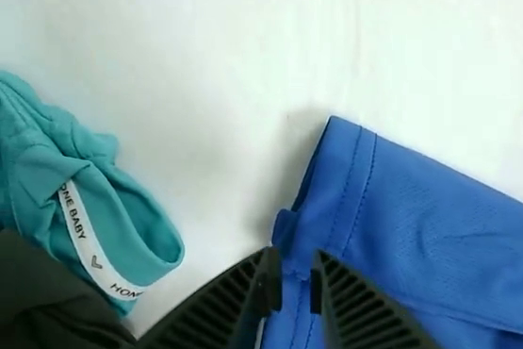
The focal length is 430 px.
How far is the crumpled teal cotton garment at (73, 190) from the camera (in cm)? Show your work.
Actual size ~ 4.9 cm
Edge pixels: (36, 243), (112, 136)
Size in the image = sqrt((112 - 36)**2 + (243 - 136)**2) = 131 px
Depth = focal length * actual size / size in the image = 430 * 4.9 / 131 = 16.1 cm
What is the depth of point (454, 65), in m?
0.16
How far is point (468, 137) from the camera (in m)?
0.16
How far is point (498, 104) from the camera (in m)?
0.16
